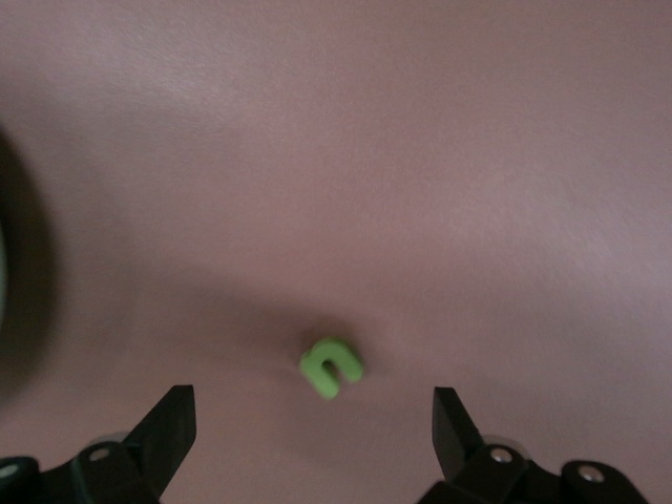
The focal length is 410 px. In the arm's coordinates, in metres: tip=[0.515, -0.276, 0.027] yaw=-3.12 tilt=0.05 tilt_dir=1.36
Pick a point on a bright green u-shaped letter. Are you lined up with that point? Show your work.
Bright green u-shaped letter: at (320, 370)
Spot straight below the gripper: (318, 380)
Error right in the picture ~ 0.002 m
Error up in the picture ~ 0.005 m
Picture right, in the arm's axes = (cos(yaw), sin(yaw)) = (cos(-3.12), sin(-3.12)) = (-1.000, -0.022)
Picture up, in the arm's axes = (-sin(yaw), cos(yaw)) = (0.022, -1.000)
Move = error right * picture right + error up * picture up = 0.002 * (-1.000, -0.022) + 0.005 * (0.022, -1.000) = (-0.002, -0.005) m
Target = tip + move = (0.515, -0.276) + (-0.002, -0.005) = (0.513, -0.281) m
Distance to move = sqrt((-0.002)**2 + (-0.005)**2) = 0.005 m
Lined up (within 0.02 m)? 0.005 < 0.02, so yes
